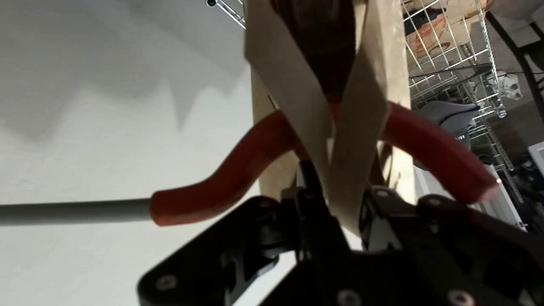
Of pixel 189,108 and pixel 426,196, which has the smaller depth?
pixel 426,196
Of the red hook at pixel 238,174 and pixel 74,179, which has the smaller depth?
the red hook at pixel 238,174
Of pixel 104,284 and pixel 439,120, which has the smaller depth?
pixel 104,284
